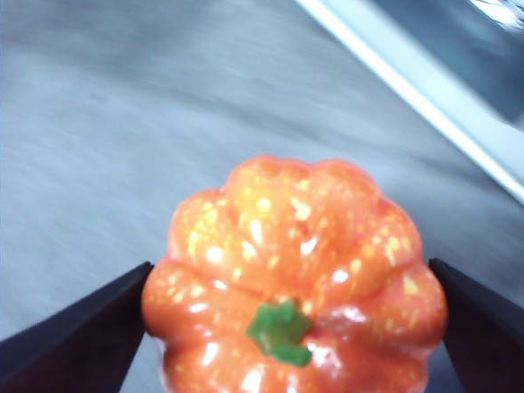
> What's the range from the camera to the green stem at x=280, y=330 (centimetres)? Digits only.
9.1
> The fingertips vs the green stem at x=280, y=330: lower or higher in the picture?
higher
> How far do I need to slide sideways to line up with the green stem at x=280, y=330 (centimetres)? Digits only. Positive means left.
0.3
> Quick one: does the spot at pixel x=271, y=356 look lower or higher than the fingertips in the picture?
lower
